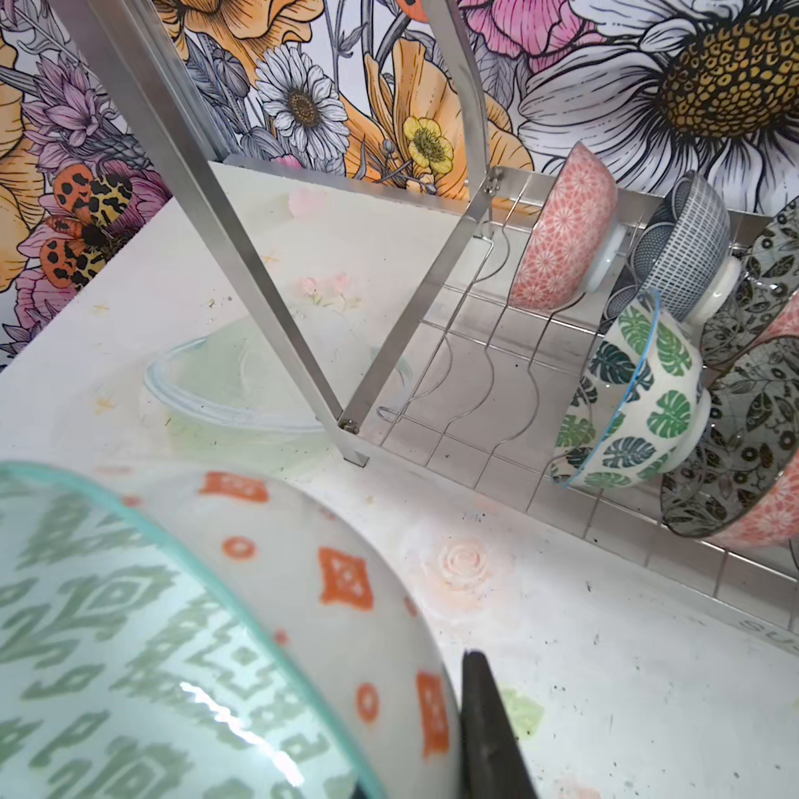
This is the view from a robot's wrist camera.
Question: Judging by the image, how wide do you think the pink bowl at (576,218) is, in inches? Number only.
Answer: 1.8

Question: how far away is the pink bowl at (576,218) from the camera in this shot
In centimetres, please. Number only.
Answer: 29.1

